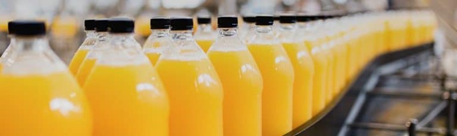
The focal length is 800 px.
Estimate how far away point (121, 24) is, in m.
1.083
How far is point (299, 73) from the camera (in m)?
1.551
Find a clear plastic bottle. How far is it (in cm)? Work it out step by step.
Pixel: (299, 69)
Opposite edges: (290, 14), (305, 121)
Size in pixels = √((305 − 290)² + (121 − 14)²) = 108 px
Real size ≈ 21.4 cm
Distance from the camera = focal length × real size ÷ size in pixels = 800 × 21.4 ÷ 108 = 158.5 cm
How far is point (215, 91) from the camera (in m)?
1.218
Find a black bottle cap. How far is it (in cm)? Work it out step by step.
Pixel: (29, 28)
Opposite edges: (13, 27), (45, 28)
Size in pixels = √((45 − 13)² + (28 − 27)²) = 32 px
Real size ≈ 4.0 cm
Distance from the camera = focal length × real size ÷ size in pixels = 800 × 4.0 ÷ 32 = 100.0 cm
